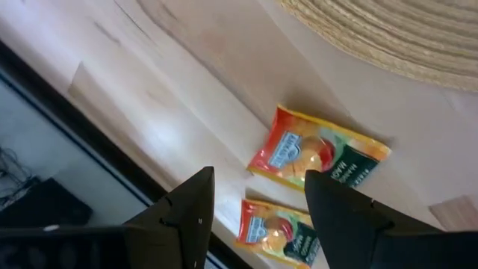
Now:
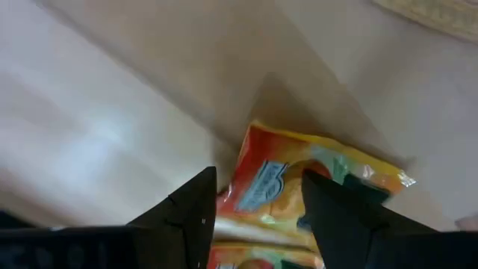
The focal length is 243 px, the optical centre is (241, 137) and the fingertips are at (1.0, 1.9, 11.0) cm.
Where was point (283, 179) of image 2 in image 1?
[300, 147]
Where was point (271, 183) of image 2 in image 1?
[291, 148]
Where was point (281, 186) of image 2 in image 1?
[299, 152]
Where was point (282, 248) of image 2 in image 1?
[298, 211]
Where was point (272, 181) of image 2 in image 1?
[291, 146]
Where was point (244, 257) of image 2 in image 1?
[270, 214]
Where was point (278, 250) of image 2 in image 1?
[295, 212]
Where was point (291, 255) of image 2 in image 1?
[304, 218]
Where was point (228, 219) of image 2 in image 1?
[261, 174]
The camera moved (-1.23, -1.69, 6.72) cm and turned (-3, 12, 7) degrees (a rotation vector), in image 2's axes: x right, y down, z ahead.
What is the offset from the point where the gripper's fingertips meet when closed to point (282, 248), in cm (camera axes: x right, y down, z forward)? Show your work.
Same point in image 1: (298, 211)
Lens distortion: small
With the camera's turn undone = (298, 211) rotated by (3, -12, -7) degrees = (253, 191)
Disparity in y = 191 - 248 = -57 px
Pixels from centre = 191 - 137 = 54 px
Depth = (focal length * move down - pixels from centre * move ahead) / disparity = (243 * (-1.69) - 54 * 6.72) / (-57) = (-410.67 - 362.88) / (-57) = -773.55 / (-57) = 13.6 cm
Right of the camera = (x - centre x) * depth / focal length = (282 - 241) * 13.6 / 243 = 2.3 cm
Down from the camera = (y - centre y) * depth / focal length = (248 - 137) * 13.6 / 243 = 6.2 cm
From the fingertips = (right, down, depth) - fingertips = (2.3, 6.2, 13.6) - (1.0, 1.9, 11.0) = (1.3, 4.3, 2.6) cm
Between the fingers? no
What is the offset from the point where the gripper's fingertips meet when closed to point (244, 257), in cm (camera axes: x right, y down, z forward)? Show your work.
Same point in image 1: (270, 214)
Lens distortion: small
With the camera's turn undone = (270, 214) rotated by (3, -12, -7) degrees = (227, 199)
Disparity in y = 199 - 257 = -58 px
Pixels from centre = 199 - 137 = 62 px
Depth = (focal length * move down - pixels from centre * move ahead) / disparity = (243 * (-1.69) - 62 * 6.72) / (-58) = (-410.67 - 416.64) / (-58) = -827.31 / (-58) = 14.3 cm
Right of the camera = (x - centre x) * depth / focal length = (244 - 241) * 14.3 / 243 = 0.2 cm
Down from the camera = (y - centre y) * depth / focal length = (257 - 137) * 14.3 / 243 = 7.1 cm
From the fingertips = (right, down, depth) - fingertips = (0.2, 7.1, 14.3) - (1.0, 1.9, 11.0) = (-0.8, 5.2, 3.3) cm
Between the fingers? no
